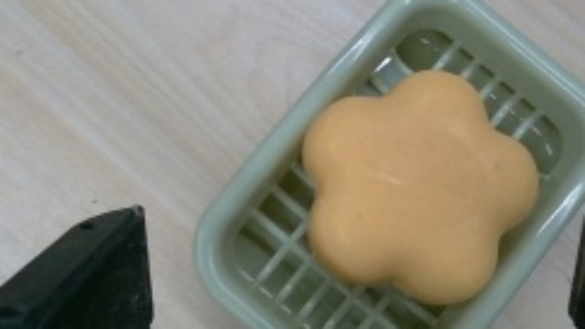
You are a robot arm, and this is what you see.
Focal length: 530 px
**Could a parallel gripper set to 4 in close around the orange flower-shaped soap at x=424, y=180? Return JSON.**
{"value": true}

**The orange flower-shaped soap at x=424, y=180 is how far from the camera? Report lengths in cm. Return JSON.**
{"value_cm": 13.5}

